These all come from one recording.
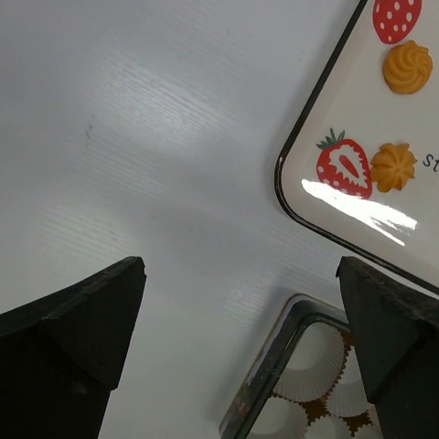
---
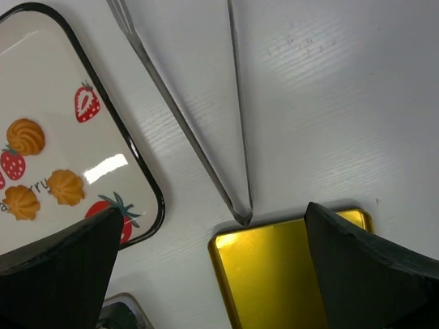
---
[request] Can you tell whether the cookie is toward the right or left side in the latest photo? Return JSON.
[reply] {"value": "left"}
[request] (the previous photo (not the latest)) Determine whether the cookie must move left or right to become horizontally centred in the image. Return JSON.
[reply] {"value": "left"}
